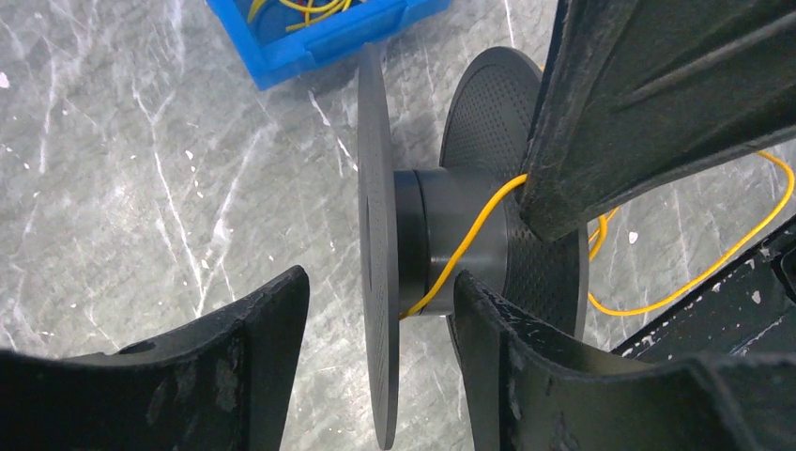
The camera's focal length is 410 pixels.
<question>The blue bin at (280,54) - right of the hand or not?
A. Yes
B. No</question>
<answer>B</answer>
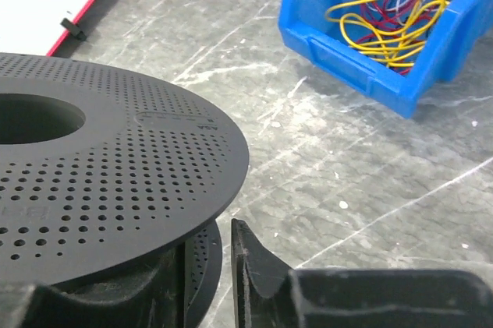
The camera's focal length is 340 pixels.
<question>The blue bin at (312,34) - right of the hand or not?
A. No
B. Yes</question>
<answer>B</answer>
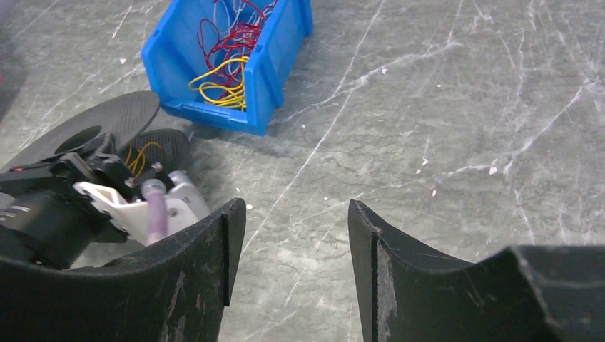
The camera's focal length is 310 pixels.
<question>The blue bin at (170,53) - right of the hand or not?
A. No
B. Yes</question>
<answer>A</answer>
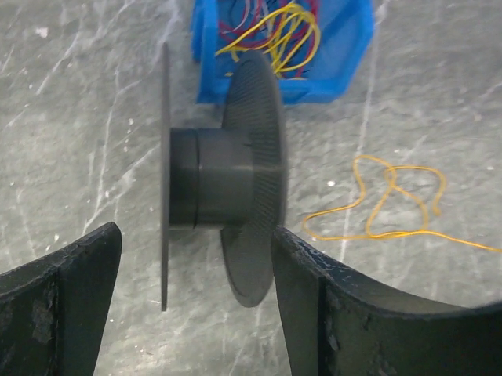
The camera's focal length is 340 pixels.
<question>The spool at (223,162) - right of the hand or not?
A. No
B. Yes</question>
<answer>B</answer>
